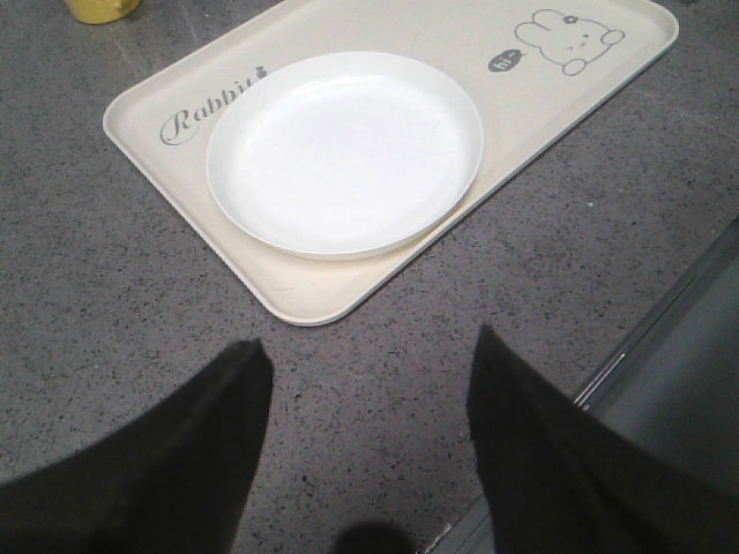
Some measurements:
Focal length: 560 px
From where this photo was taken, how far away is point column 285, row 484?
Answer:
0.277 m, roughly.
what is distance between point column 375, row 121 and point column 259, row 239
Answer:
Somewhere around 0.131 m.
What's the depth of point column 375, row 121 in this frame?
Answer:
Close to 0.407 m.
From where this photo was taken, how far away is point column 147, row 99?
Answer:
Somewhere near 0.448 m.
